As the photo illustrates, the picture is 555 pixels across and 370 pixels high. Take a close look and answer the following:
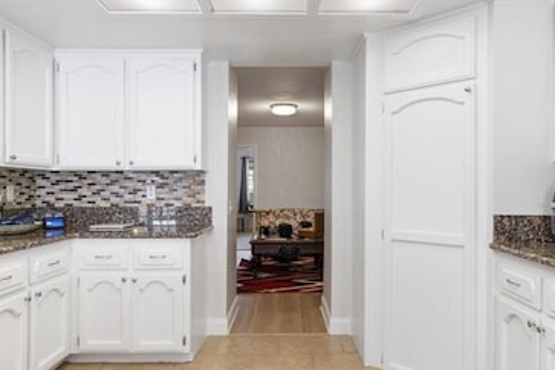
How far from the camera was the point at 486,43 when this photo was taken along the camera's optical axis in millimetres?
2334

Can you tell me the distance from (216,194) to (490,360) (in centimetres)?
232

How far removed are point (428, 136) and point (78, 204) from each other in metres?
2.79

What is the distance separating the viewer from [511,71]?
90.4 inches

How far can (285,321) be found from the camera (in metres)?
3.96

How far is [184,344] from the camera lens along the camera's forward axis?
303 centimetres

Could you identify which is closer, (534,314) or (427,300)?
(534,314)

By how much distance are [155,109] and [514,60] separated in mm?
2480

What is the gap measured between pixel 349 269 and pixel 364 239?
80 cm

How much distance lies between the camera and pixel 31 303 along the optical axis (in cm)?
258

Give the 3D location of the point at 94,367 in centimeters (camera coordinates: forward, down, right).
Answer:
(304, 124, -124)

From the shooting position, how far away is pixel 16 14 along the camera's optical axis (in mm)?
2704

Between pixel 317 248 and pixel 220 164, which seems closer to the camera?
pixel 220 164

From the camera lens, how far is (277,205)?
27.8 feet

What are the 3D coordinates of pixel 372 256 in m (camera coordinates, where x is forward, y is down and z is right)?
(2.90, 0.48, 0.65)

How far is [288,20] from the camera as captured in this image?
8.67ft

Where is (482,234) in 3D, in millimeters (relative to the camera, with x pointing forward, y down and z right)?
(2366, 278, 1153)

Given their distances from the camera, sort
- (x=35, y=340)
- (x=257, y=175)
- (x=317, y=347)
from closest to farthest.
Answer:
(x=35, y=340) → (x=317, y=347) → (x=257, y=175)

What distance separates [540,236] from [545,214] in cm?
12

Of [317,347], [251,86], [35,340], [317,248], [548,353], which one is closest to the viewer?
[548,353]

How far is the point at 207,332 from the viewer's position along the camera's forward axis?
3.63m

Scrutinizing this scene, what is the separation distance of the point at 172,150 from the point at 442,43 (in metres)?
2.07

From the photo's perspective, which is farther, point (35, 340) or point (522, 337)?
point (35, 340)
